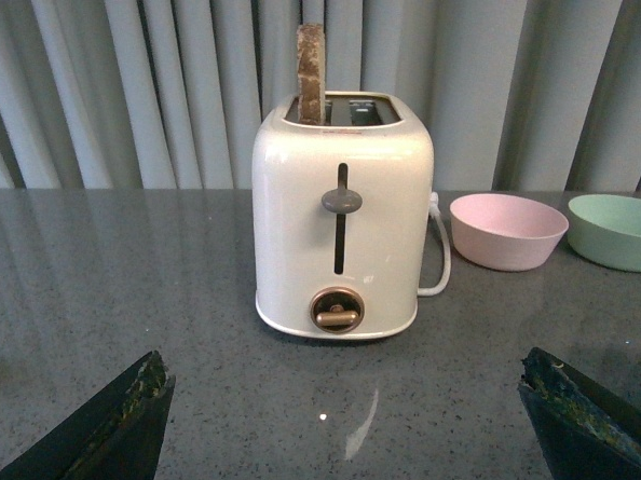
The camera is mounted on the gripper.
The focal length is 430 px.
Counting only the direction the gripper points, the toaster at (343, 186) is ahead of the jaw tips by 17.8 centimetres.
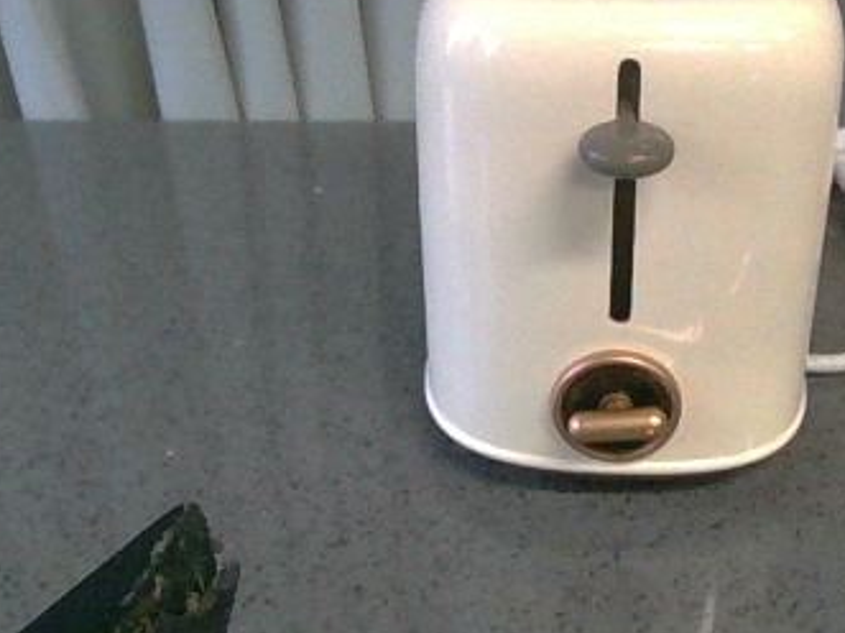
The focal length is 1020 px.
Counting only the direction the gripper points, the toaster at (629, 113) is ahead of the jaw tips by 18.0 centimetres.
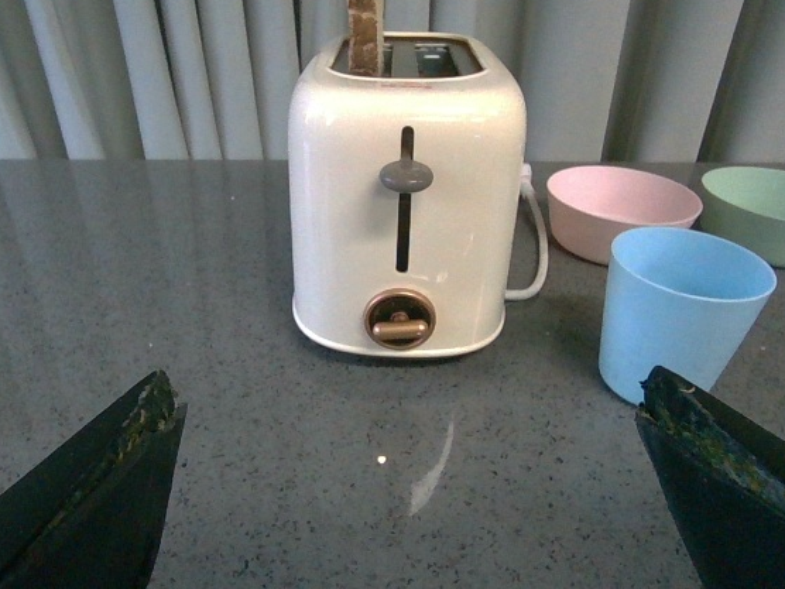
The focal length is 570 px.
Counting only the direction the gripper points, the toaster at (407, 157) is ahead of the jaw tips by 17.7 centimetres.
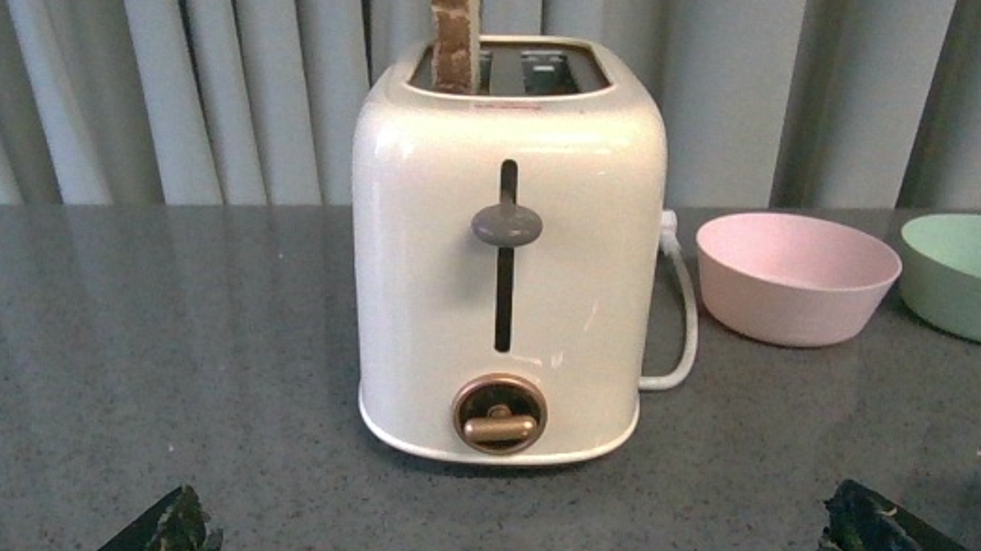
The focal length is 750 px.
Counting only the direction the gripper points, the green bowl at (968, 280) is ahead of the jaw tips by 30.8 centimetres.
